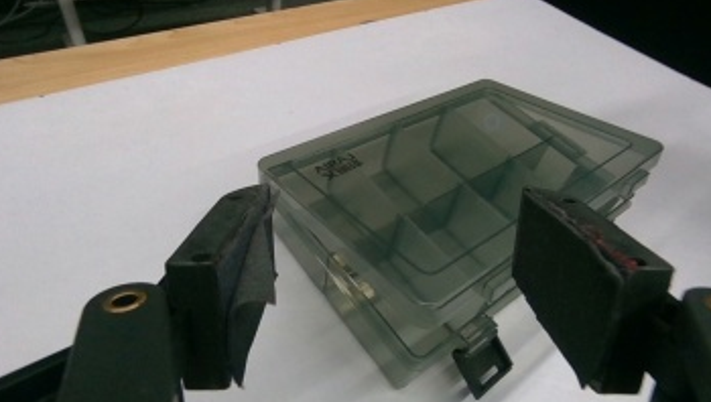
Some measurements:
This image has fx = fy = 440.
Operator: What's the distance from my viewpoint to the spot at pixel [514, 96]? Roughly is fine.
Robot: Estimated at 0.32 metres.
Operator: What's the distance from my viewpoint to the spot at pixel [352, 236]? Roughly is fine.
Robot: Estimated at 0.21 metres.
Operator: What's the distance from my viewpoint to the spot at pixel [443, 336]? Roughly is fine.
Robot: Estimated at 0.19 metres.
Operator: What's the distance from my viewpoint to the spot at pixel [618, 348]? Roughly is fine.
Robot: Estimated at 0.07 metres.
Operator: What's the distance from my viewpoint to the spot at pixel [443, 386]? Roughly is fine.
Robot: Estimated at 0.22 metres.
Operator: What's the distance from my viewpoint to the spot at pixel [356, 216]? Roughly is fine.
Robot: Estimated at 0.23 metres.
